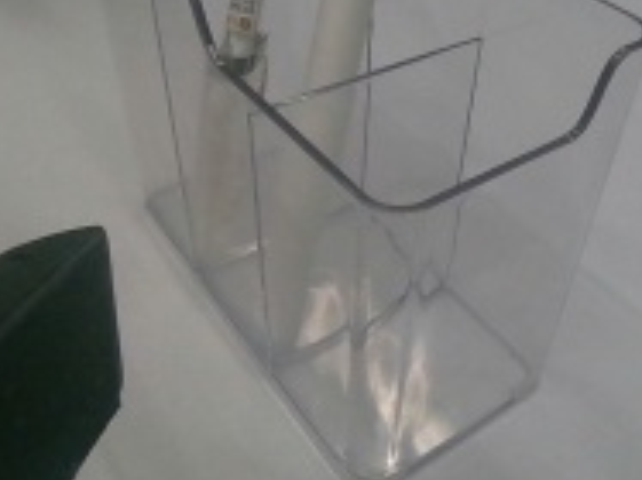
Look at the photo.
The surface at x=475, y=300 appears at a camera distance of 138 mm.
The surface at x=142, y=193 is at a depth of 247 mm.
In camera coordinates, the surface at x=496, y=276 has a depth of 137 mm.
